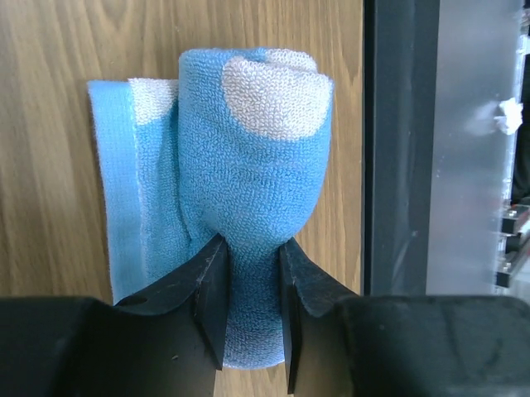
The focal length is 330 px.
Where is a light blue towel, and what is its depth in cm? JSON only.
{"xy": [225, 159], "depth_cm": 11.5}
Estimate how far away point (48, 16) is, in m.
0.111
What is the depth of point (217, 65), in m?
0.106
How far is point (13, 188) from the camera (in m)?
0.110
